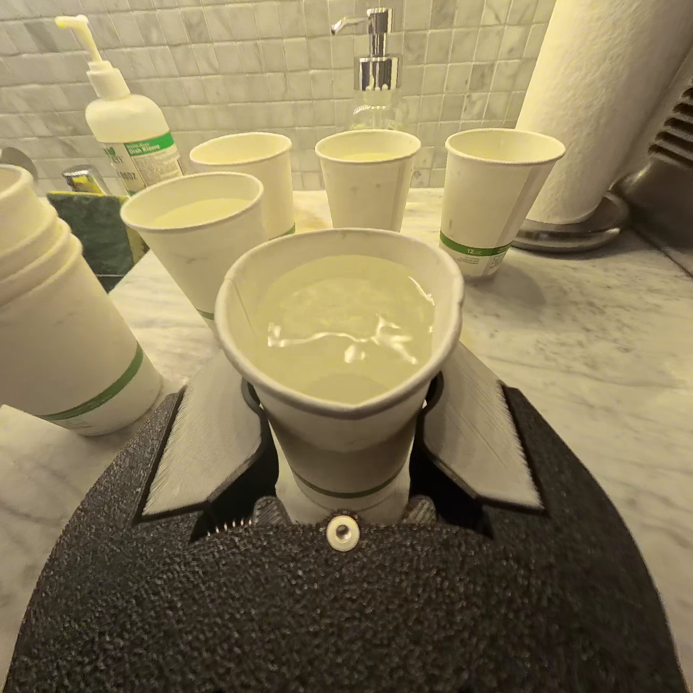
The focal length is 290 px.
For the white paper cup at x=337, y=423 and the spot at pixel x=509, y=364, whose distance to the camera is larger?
the spot at pixel x=509, y=364
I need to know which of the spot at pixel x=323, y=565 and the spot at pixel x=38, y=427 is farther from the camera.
Looks like the spot at pixel x=38, y=427.
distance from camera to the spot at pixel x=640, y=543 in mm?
That's 147 mm.
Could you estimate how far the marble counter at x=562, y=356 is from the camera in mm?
Looks like 227 mm.
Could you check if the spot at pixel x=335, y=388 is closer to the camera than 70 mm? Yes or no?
no
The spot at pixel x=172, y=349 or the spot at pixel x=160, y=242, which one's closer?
The spot at pixel x=160, y=242 is closer.
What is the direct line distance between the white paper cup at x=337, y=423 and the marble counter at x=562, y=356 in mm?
Estimated: 232 mm.
